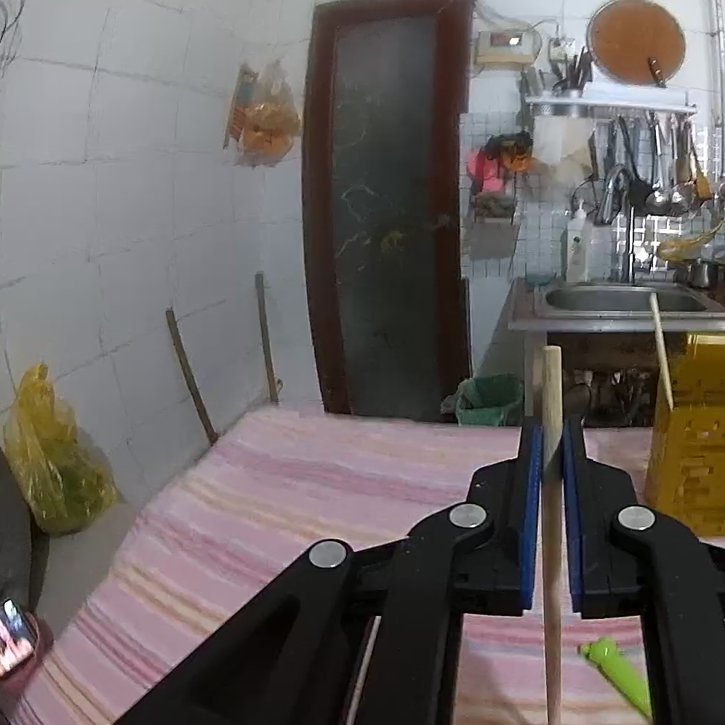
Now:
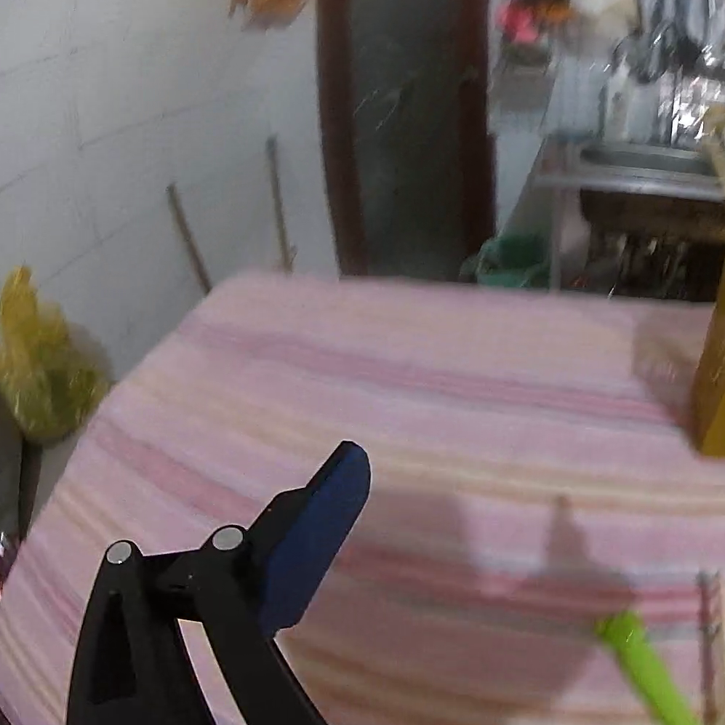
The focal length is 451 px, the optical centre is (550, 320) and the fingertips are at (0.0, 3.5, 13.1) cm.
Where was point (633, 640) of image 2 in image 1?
[611, 657]
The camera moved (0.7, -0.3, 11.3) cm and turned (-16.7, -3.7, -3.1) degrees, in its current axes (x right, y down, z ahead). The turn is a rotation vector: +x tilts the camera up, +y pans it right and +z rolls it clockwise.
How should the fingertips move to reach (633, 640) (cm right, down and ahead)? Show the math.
Same point in image 1: (611, 657)
Lens distortion: too large to triangulate
Depth ≈ 16.4 cm
Right of the camera ≈ 3.8 cm
Down from the camera ≈ 14.6 cm
Offset = (right, down, depth) - fingertips = (3.8, 14.6, 16.4) - (0.0, 3.5, 13.1) = (3.8, 11.1, 3.3) cm
Between the fingers? no
